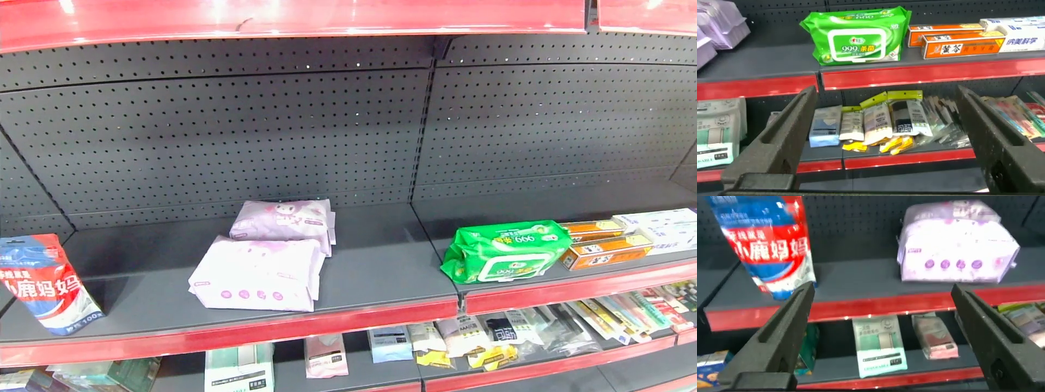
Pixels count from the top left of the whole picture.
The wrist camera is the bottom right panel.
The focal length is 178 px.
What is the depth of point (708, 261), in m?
0.44
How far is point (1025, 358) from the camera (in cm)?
6.9
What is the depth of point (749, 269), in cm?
33.0
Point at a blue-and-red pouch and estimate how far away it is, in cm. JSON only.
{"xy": [768, 248], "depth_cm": 30.4}
